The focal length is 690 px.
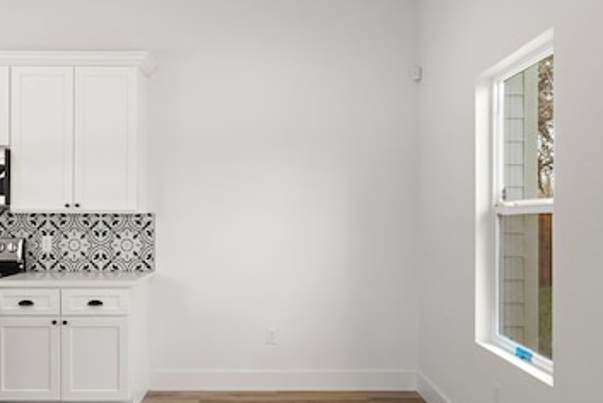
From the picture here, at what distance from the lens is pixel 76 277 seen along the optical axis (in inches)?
178

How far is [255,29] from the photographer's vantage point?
503 centimetres

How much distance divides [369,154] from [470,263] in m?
1.48

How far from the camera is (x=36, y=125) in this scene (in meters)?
4.54

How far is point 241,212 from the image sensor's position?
5.00 meters

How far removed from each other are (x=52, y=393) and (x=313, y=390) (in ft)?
5.98

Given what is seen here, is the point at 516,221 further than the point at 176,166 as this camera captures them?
No

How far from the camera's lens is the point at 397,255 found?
5046mm

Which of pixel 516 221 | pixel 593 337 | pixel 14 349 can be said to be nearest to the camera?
pixel 593 337

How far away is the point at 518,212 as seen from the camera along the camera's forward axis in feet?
11.1

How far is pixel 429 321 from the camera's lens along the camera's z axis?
4715 mm

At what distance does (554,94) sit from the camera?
2.78m

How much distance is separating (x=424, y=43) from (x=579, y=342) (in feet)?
9.41

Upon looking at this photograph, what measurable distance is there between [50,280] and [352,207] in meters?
2.16

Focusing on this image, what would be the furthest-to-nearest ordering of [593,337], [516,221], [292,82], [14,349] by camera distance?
[292,82] → [14,349] → [516,221] → [593,337]

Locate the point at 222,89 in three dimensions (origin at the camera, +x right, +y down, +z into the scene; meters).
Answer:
(-0.58, -0.81, 5.00)

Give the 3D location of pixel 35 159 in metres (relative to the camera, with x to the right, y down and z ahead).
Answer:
(-1.80, -0.28, 4.55)

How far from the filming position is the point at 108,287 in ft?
14.1

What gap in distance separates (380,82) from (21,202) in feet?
8.73

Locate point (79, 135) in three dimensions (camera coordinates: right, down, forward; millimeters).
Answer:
(-1492, -440, 4548)

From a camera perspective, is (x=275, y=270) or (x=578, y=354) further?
(x=275, y=270)

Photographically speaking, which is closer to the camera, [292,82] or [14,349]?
[14,349]

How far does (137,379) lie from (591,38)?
345 centimetres
